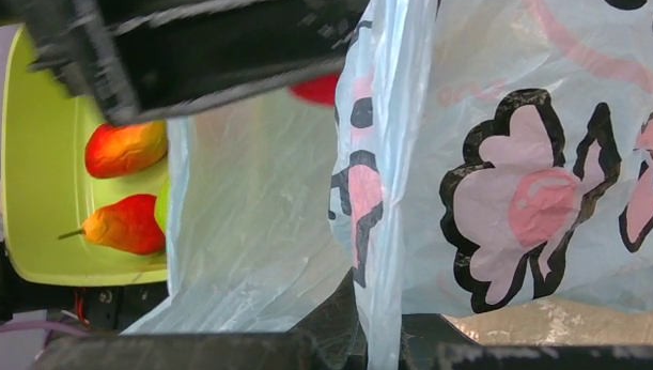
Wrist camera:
Which one is more distant from the lens: the plastic bag at (564,141) or point (639,335)? Farther: point (639,335)
What is the depth value of point (267,33)? Looks like 4.9 in.
Pick the nearer of point (492,13) and point (197,74). Point (492,13) is closer to the camera.
Which one is less deep in the scene, point (527,124) or point (39,348)? Point (527,124), I think.
How far would I have to move to get from the plastic bag at (564,141) to point (639,335) in a straight line? It's about 8.6 in.
What is the distance between the camera and point (40,324)? Maybe 21.8 in.
